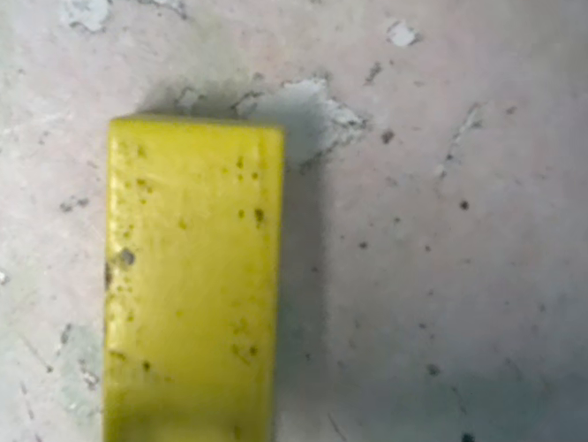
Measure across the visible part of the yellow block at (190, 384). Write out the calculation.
Actual span: about 2.9 cm
Endpoints: (104, 382), (271, 386)
Apparent span = sqrt((271 - 104)^2 + (386 - 382)^2) = 167 px
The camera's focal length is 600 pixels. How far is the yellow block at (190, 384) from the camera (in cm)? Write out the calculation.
Depth = focal length * actual span / apparent span = 600 * 2.9 / 167 = 10.4 cm
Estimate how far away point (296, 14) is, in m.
0.109
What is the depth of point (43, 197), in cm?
11.5
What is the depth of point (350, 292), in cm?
11.4
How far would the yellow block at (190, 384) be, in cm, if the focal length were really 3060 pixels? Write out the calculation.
Depth = focal length * actual span / apparent span = 3060 * 2.9 / 167 = 53.1 cm
